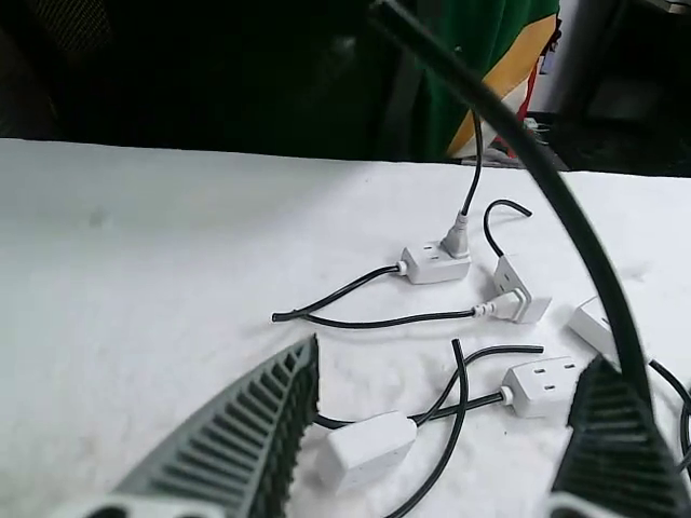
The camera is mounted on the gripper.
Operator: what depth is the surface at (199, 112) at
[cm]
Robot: 46.9 cm
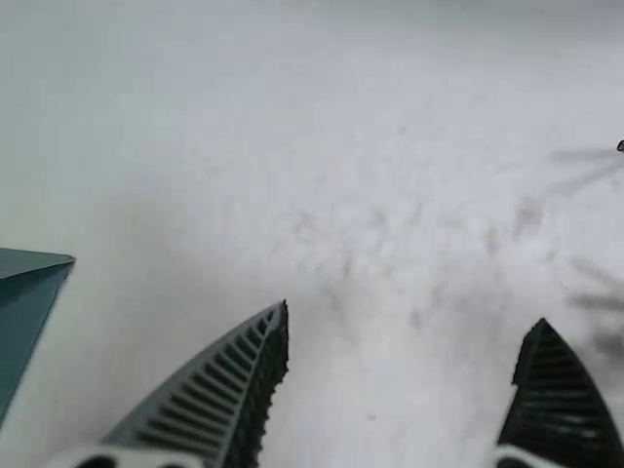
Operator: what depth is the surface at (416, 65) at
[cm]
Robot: 24.0 cm
